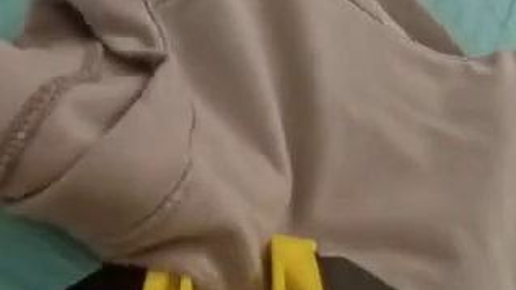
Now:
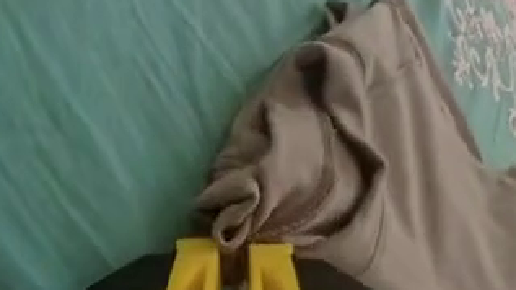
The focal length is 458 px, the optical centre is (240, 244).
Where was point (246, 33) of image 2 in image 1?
out of view
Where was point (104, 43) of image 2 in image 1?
out of view
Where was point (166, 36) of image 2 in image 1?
out of view
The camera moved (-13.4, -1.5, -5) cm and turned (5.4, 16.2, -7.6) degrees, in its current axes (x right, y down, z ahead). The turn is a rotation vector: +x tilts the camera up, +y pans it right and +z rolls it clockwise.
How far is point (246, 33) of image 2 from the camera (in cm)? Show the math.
Match in image 1: out of view, so can't triangulate
Depth ≈ 19.7 cm
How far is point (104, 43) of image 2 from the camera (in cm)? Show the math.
Match in image 1: out of view, so can't triangulate
Depth ≈ 14.6 cm
